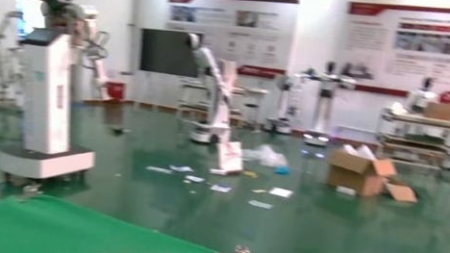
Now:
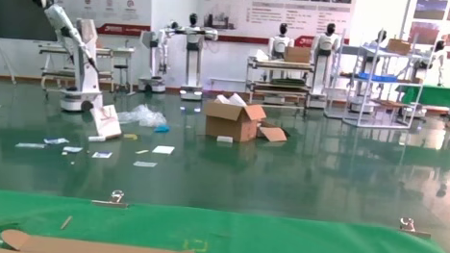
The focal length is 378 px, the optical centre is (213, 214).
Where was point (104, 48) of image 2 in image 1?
[239, 87]
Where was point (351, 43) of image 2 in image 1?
out of view
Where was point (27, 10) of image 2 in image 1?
[179, 49]
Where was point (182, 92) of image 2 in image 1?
[306, 136]
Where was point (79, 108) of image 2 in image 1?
[206, 140]
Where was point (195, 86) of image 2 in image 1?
[321, 131]
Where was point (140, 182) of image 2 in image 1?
[252, 221]
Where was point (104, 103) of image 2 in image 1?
[230, 139]
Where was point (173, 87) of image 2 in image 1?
[299, 129]
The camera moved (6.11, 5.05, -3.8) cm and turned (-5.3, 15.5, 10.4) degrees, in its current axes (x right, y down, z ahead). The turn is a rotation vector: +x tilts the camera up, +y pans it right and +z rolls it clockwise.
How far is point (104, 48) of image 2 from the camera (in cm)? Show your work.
Same point in image 1: (239, 87)
Lens distortion: small
Corrected for the turn = (239, 87) rotated by (5.3, -15.5, -10.4) degrees = (107, 49)
Parallax in x = 107 - 104 = 3 px, too small to triangulate
Depth by eye ≈ 537.5 cm
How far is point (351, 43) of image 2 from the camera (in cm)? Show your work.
Same point in image 1: out of view, so can't triangulate
Depth by eye ≈ 520.0 cm
